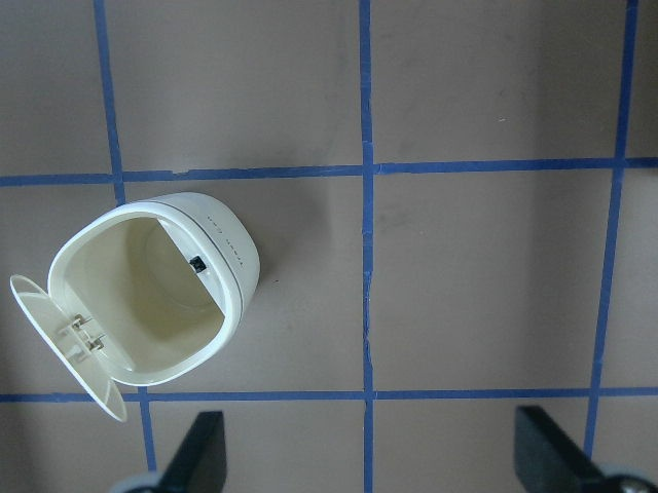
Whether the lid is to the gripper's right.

No.

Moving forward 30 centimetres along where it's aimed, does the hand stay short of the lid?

No.

